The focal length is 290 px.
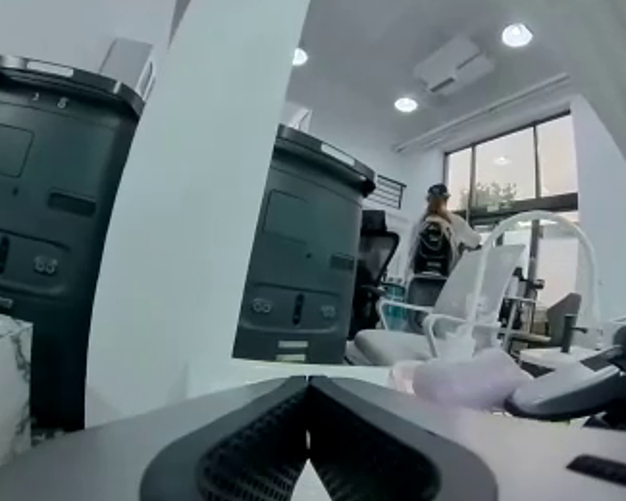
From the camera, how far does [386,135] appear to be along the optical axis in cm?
698.7

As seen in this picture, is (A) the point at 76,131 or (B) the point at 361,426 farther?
(A) the point at 76,131

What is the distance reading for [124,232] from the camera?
36.1cm

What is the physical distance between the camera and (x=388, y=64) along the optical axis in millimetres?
5255

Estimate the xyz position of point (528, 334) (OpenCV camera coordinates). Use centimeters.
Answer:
(185.0, 74.0, 215.1)

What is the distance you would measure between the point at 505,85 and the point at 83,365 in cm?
718.9

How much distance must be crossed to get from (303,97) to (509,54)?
436.3 centimetres

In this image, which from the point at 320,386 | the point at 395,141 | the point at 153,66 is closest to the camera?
the point at 320,386

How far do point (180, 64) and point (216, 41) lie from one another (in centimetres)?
7.9

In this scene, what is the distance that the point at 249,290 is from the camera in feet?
2.42

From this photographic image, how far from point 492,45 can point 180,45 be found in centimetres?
615.6

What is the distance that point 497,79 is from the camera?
15.731 feet

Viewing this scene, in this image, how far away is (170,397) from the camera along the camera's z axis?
15.03 inches

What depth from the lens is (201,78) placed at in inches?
15.70

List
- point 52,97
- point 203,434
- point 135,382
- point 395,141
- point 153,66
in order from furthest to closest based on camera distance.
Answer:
point 395,141 → point 153,66 → point 52,97 → point 135,382 → point 203,434

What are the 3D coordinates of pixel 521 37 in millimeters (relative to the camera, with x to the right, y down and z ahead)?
(3675, -3629, 3688)

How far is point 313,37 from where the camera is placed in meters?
4.83

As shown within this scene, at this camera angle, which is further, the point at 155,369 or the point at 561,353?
the point at 561,353

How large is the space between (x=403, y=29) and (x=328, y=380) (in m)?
6.09

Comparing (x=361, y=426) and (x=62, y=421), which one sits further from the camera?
(x=62, y=421)

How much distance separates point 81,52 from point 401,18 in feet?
16.68

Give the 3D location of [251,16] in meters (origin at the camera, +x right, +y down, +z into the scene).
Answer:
(-0.110, -0.429, 0.430)

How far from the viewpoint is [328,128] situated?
6340 mm
